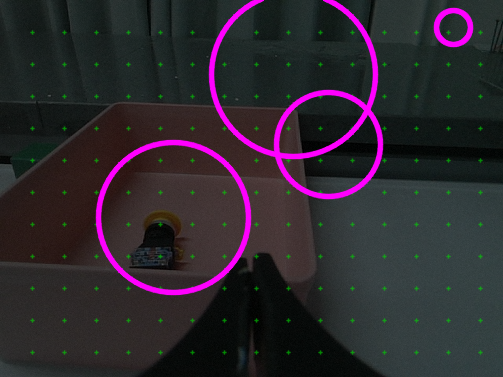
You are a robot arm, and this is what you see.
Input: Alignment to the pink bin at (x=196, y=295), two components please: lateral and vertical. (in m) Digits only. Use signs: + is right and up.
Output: (-0.034, -0.077)
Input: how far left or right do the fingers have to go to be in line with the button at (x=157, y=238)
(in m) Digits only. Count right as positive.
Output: -0.090
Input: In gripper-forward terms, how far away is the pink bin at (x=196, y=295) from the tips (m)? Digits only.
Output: 0.097
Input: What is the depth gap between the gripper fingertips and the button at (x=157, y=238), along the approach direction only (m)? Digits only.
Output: 0.227
